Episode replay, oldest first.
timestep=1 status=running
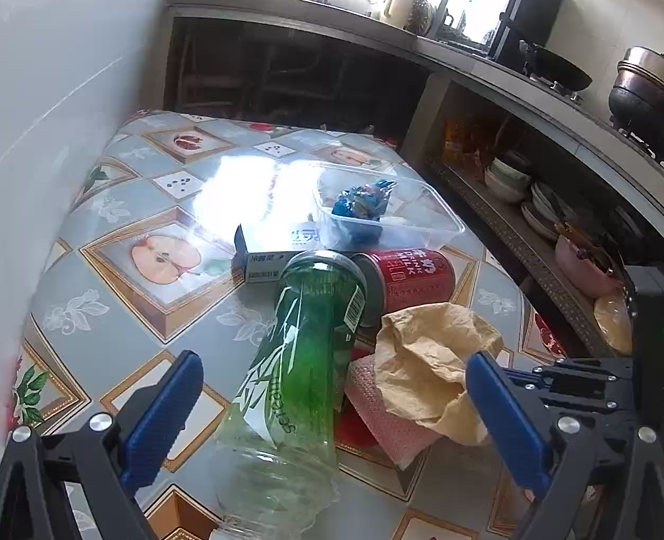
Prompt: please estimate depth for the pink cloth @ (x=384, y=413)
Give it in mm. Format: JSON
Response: {"answer_mm": 199}

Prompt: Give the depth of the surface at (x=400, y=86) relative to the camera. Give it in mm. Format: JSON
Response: {"answer_mm": 1361}

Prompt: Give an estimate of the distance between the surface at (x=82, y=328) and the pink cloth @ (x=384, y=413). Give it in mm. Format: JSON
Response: {"answer_mm": 229}

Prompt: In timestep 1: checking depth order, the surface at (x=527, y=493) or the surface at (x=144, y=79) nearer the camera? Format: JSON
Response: {"answer": "surface at (x=527, y=493)"}

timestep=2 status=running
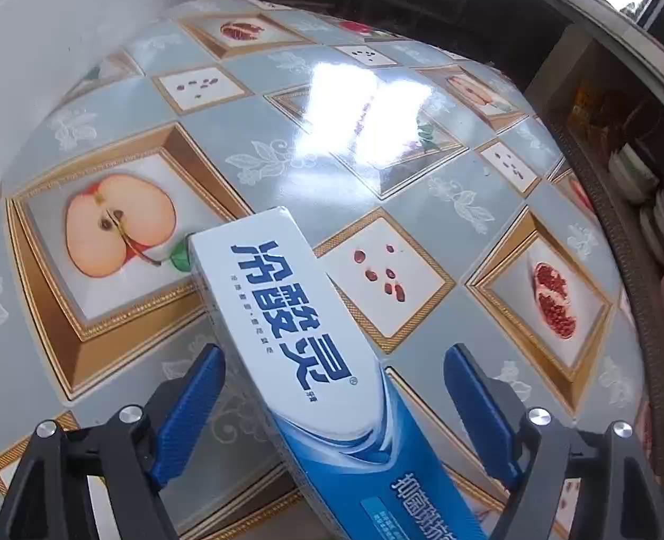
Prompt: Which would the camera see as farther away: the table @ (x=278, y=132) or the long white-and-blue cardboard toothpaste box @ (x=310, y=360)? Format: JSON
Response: {"answer": "table"}

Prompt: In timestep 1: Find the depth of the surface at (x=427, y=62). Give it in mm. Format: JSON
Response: {"answer_mm": 1018}

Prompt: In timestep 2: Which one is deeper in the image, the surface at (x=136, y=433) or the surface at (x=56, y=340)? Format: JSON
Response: {"answer": "surface at (x=56, y=340)"}

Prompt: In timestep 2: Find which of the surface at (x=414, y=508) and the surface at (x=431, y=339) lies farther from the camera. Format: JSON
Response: {"answer": "surface at (x=431, y=339)"}

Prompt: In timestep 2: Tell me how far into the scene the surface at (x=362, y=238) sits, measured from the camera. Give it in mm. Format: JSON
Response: {"answer_mm": 189}

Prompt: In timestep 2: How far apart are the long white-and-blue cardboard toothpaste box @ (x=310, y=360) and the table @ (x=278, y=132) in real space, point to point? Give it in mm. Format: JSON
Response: {"answer_mm": 168}

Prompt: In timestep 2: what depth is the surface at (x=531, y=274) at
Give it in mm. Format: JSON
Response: {"answer_mm": 215}

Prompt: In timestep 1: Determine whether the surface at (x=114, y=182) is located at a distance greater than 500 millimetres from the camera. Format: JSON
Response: {"answer": false}

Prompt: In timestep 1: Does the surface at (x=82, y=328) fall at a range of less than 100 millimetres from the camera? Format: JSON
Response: {"answer": false}

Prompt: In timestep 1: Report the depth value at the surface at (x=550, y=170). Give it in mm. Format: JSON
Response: {"answer_mm": 1117}

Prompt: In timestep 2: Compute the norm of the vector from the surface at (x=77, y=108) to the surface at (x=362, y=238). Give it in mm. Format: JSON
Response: {"answer_mm": 242}

